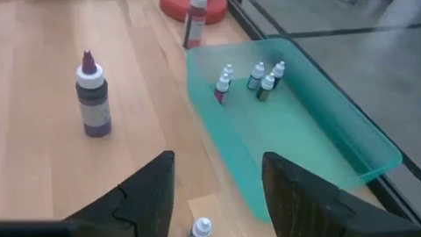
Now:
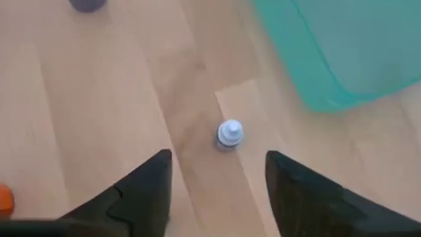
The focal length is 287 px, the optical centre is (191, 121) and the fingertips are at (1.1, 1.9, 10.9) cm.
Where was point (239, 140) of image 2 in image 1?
[209, 234]
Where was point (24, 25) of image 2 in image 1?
[44, 141]
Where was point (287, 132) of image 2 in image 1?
[242, 236]
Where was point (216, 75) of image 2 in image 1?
[188, 189]
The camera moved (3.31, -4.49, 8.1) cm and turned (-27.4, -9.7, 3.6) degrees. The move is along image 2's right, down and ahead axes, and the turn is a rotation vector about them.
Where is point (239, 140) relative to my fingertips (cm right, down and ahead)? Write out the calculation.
In image 1: (209, 234)
Lens distortion: small
With the camera's turn undone = (209, 234) rotated by (27.4, 9.7, -3.6) degrees = (259, 89)
Parallax in y = 89 - 140 = -51 px
Pixels from centre = 89 - 121 = -32 px
Depth = (focal length * move down - pixels from centre * move ahead) / parallax = (287 * (-4.49) - (-32) * 8.1) / (-51) = (-1288.63 - (-259.2)) / (-51) = -1029.43 / (-51) = 20.2 cm
Right of the camera = (x - centre x) * depth / focal length = (239 - 191) * 20.2 / 287 = 3.4 cm
Down from the camera = (y - centre y) * depth / focal length = (140 - 121) * 20.2 / 287 = 1.3 cm
From the fingertips = (right, down, depth) - fingertips = (3.4, 1.3, 20.2) - (1.1, 1.9, 10.9) = (2.3, -0.6, 9.3) cm
Between the fingers? no
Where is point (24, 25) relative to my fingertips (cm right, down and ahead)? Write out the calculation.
In image 1: (44, 141)
Lens distortion: small
With the camera's turn undone = (44, 141) rotated by (27.4, 9.7, -3.6) degrees = (90, 8)
Parallax in x = 90 - 24 = 66 px
Pixels from centre = 90 - 191 = -101 px
Depth = (focal length * move right - pixels from centre * move ahead) / parallax = (287 * 3.31 - (-101) * 8.1) / 66 = (949.97 - (-818.1)) / 66 = 1768.07 / 66 = 26.8 cm
Right of the camera ≈ -15.7 cm
Down from the camera ≈ -9.1 cm
From the fingertips = (right, down, depth) - fingertips = (-15.7, -9.1, 26.8) - (1.1, 1.9, 10.9) = (-16.8, -11.0, 15.9) cm
Between the fingers? no
